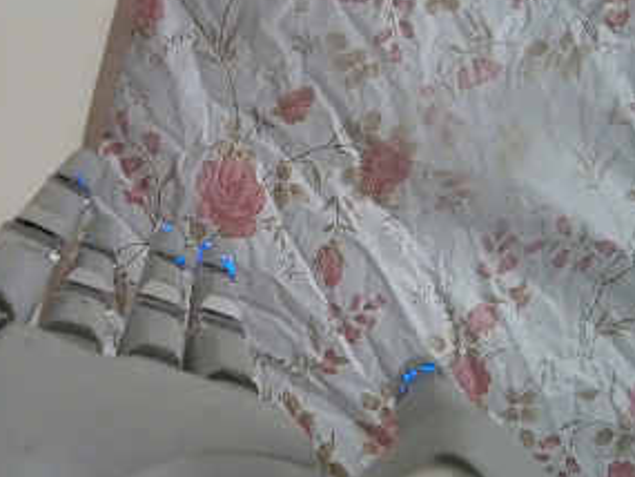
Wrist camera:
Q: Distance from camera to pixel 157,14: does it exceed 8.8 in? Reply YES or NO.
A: YES
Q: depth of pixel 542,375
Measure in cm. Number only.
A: 59.1
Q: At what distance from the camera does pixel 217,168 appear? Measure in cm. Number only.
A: 52.4
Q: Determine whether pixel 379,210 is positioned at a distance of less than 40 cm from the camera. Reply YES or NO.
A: NO
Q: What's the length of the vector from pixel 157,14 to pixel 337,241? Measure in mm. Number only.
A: 302
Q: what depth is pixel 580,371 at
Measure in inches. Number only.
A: 23.6
